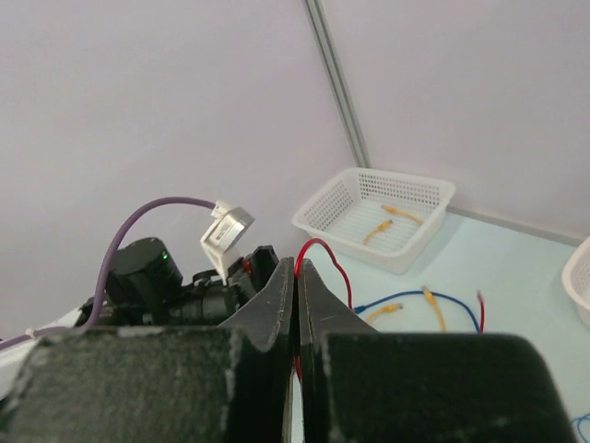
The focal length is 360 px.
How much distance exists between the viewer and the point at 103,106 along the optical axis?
66.2cm

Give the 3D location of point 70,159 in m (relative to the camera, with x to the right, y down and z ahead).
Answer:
(-0.419, -0.118, 0.654)

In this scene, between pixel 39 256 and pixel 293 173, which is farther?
pixel 293 173

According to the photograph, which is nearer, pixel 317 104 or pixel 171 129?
pixel 171 129

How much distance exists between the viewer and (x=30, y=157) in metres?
0.618

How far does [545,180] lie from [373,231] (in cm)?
39.1

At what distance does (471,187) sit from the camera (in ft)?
2.770

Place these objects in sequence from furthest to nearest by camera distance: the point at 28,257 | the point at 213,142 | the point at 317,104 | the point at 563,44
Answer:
the point at 317,104
the point at 213,142
the point at 28,257
the point at 563,44

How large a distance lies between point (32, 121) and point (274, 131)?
0.488m

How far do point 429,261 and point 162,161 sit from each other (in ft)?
2.032

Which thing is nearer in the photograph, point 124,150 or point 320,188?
point 124,150

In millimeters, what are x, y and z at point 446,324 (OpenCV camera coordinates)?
(279, 190, 678)

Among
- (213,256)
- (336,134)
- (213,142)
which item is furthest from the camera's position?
(336,134)

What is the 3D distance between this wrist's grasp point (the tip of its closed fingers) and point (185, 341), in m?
0.116

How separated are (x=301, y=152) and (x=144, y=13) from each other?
0.466 metres

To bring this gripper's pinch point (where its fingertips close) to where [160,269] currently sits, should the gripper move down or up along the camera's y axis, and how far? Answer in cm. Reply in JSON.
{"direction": "down", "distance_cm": 2.9}

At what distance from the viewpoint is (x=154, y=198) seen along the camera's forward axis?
76.4 centimetres

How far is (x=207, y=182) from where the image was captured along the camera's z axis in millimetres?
826

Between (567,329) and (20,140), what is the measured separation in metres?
0.968

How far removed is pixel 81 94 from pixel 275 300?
0.708 m

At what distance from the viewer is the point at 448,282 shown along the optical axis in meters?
0.748

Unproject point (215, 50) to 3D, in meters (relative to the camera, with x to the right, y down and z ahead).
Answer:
(-0.177, -0.365, 0.754)

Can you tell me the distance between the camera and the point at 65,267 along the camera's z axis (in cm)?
69.8

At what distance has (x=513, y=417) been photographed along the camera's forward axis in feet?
0.096

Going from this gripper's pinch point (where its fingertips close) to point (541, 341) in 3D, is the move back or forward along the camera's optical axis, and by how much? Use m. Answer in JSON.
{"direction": "forward", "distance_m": 0.442}

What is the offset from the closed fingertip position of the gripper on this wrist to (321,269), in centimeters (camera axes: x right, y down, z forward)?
(5.8, 10.1, 77.2)

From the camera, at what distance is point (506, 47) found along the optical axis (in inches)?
23.57
